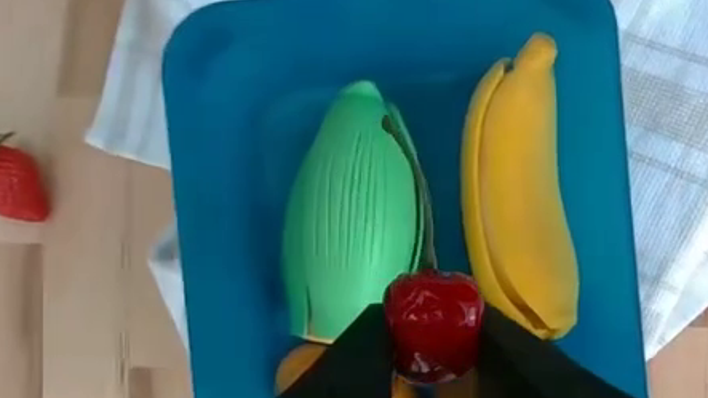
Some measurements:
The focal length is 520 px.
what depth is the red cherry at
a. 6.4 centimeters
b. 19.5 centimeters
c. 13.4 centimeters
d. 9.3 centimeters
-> d. 9.3 centimeters
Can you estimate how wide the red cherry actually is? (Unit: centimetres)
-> 1.7 centimeters
